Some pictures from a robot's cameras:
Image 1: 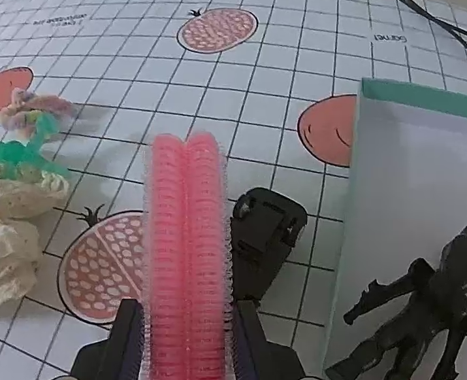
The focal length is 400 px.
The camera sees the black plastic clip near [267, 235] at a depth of 0.165 metres.
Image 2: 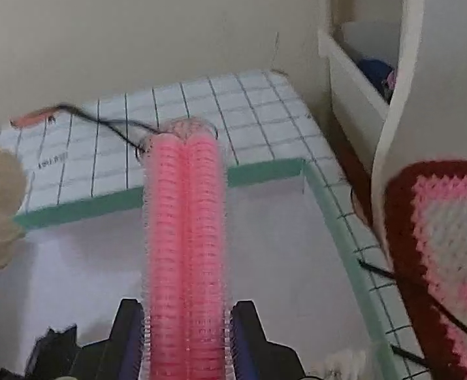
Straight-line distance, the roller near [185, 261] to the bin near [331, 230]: 0.099 metres.
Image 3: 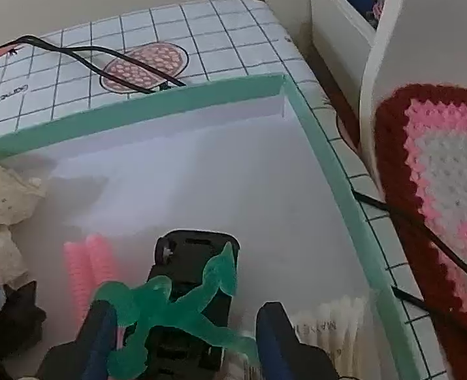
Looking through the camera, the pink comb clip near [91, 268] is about 0.144 metres away.
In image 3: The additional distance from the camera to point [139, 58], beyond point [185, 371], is 0.164 metres.
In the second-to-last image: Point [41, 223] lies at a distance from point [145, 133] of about 0.113 metres.
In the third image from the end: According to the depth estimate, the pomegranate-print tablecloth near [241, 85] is 0.249 metres from the camera.
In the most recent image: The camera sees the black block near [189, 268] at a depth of 0.134 metres.
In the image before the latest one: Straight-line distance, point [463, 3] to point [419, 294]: 0.147 metres.
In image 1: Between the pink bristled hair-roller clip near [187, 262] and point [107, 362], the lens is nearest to point [107, 362].
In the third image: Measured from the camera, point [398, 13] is 0.150 metres away.
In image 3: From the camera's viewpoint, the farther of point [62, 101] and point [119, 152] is point [62, 101].
